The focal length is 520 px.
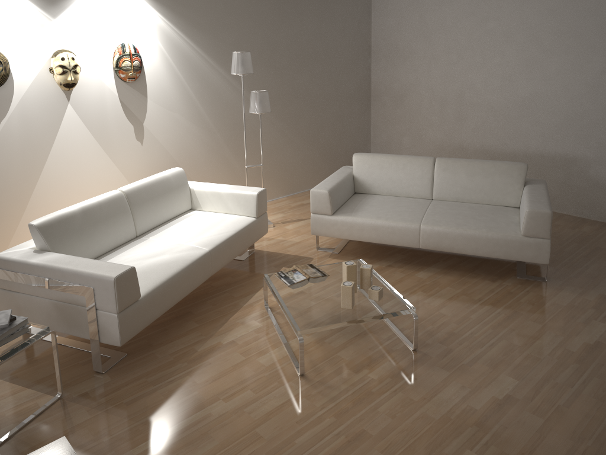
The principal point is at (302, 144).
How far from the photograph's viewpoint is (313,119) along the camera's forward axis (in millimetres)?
6117

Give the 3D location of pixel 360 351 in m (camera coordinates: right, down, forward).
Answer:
(0.33, 1.18, 2.94)

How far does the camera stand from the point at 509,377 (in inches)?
106

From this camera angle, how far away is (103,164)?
4.46 metres

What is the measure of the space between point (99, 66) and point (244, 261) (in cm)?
202

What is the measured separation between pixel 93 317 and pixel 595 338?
283cm

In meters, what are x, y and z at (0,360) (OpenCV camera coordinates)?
(-1.33, 0.95, 2.28)

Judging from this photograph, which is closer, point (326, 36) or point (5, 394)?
point (5, 394)

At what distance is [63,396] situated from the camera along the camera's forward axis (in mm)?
2621

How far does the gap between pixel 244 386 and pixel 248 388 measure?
0.10 ft

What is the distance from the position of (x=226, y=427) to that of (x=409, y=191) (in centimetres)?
261

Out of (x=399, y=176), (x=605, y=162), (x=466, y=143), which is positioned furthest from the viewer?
(x=466, y=143)

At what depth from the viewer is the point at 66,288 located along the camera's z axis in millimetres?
2762

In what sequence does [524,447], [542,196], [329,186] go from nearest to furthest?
1. [524,447]
2. [542,196]
3. [329,186]

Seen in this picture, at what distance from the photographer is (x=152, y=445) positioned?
228cm

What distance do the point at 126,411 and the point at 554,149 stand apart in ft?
14.6

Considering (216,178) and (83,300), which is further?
(216,178)

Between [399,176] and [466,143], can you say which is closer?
[399,176]

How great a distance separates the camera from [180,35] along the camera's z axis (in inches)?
189

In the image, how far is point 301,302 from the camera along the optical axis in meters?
3.01

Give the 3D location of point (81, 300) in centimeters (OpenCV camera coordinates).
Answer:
(-117, 83, 274)

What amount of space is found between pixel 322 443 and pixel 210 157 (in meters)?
3.31

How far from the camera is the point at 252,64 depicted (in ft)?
17.8
